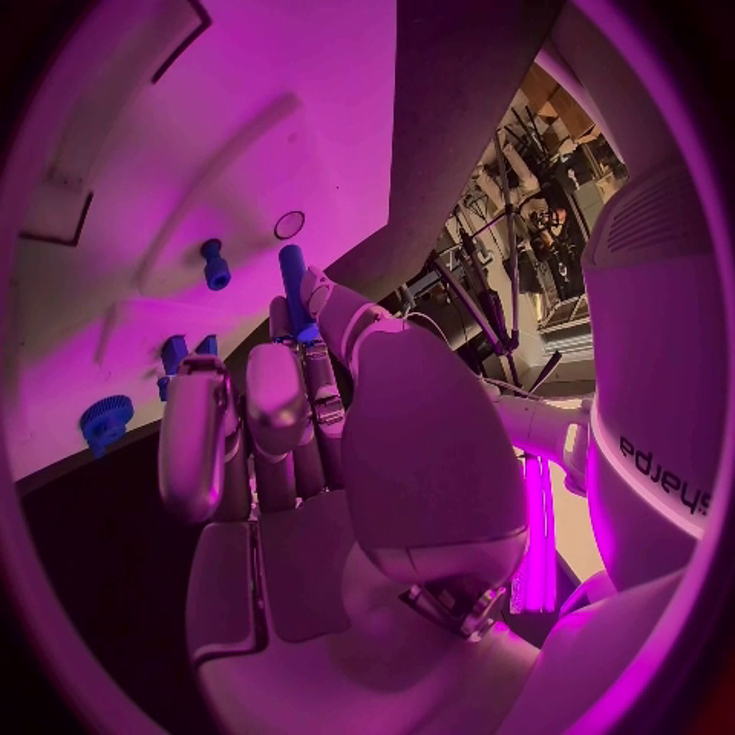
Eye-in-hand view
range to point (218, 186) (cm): 6.4
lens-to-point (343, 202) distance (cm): 13.8
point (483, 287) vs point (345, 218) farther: point (483, 287)
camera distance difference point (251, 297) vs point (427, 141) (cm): 4.2
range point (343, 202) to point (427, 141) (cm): 8.2
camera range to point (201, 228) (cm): 7.4
